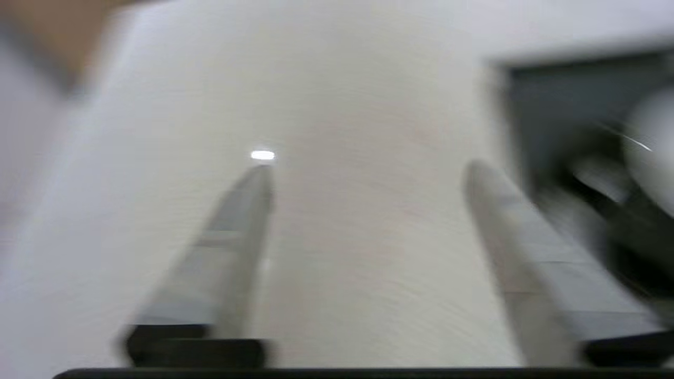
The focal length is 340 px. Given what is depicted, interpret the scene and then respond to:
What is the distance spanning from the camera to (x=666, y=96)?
0.278 meters

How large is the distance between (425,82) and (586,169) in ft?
0.570

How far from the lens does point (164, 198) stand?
37.3 cm

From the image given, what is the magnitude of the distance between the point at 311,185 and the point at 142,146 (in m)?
0.246

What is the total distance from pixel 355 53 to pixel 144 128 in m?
0.291

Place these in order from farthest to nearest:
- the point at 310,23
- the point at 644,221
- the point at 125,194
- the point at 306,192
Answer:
the point at 310,23
the point at 125,194
the point at 306,192
the point at 644,221

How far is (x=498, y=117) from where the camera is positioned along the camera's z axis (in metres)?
0.319

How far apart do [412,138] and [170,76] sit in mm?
376

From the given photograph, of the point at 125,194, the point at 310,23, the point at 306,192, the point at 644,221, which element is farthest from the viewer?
the point at 310,23

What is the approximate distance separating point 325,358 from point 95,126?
1.495 feet

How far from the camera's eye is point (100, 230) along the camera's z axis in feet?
1.222

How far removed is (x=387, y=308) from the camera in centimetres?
25.6

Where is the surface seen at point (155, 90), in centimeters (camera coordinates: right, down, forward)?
(-25.9, -14.9, 48.8)

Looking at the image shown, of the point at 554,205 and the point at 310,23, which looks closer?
the point at 554,205

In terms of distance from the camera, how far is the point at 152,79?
50.4 centimetres

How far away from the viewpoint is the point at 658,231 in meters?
0.232

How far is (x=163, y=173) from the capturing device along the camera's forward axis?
1.292ft

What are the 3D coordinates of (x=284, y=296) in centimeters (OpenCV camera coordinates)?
(-4.3, 8.4, 28.1)

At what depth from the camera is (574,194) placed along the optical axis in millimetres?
258

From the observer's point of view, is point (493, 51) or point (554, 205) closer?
point (554, 205)

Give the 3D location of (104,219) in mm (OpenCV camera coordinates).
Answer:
(-259, 27, 380)

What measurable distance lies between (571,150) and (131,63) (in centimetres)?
61.1

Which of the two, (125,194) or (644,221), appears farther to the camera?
(125,194)
